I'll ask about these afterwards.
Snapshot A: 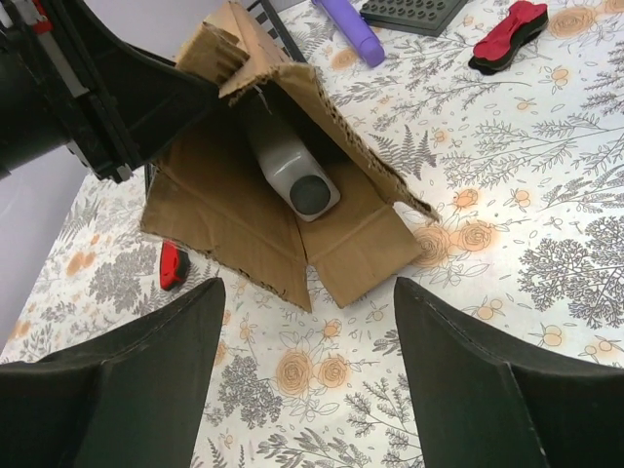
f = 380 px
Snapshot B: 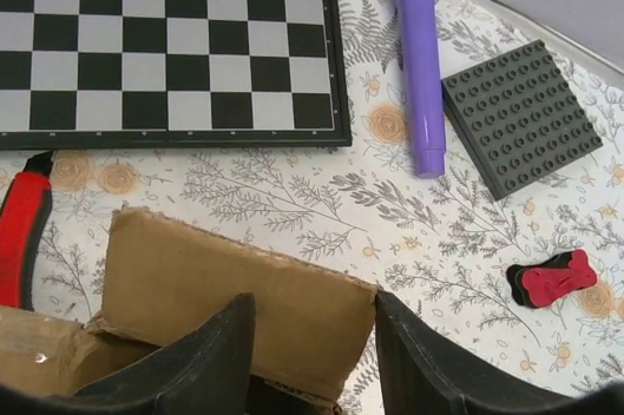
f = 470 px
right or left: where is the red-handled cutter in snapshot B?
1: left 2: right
1

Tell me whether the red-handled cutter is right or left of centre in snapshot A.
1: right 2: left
2

